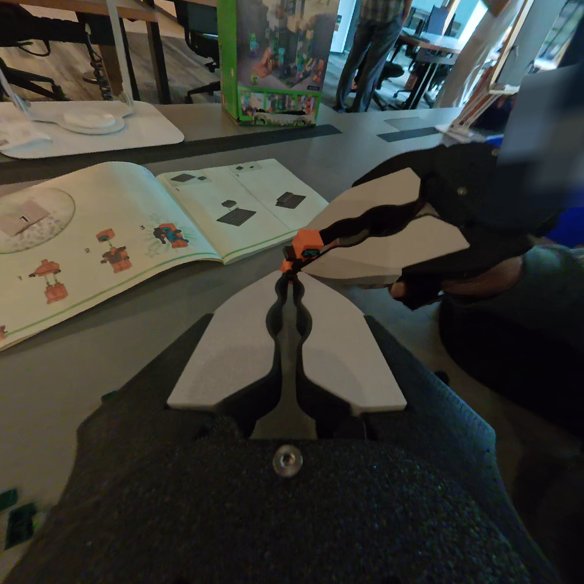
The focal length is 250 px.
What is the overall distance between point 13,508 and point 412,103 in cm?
454.9

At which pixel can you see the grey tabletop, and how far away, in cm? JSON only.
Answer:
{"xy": [126, 331], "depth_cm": 20.1}

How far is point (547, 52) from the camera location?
112.04 inches

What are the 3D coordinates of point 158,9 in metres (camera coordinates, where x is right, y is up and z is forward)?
(-2.083, 4.390, 3.809)

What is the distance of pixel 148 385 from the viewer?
67 mm

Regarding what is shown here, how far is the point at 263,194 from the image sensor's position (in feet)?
1.163

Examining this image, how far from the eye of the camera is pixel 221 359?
75 mm

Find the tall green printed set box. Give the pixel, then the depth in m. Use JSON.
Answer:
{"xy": [271, 60], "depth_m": 0.438}

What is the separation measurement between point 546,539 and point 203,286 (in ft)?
1.030

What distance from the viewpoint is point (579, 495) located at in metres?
0.165

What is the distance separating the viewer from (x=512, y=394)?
0.758ft

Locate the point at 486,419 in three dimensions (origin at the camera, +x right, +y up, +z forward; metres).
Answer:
(0.175, -0.114, 0.220)

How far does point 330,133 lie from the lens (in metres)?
0.556

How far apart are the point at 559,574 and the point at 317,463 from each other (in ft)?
0.717

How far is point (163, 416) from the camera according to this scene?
0.198 feet

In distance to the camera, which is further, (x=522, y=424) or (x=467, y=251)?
(x=522, y=424)

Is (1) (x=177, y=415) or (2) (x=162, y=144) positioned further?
(2) (x=162, y=144)

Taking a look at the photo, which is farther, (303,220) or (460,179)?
(303,220)

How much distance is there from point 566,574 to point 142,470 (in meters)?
0.242
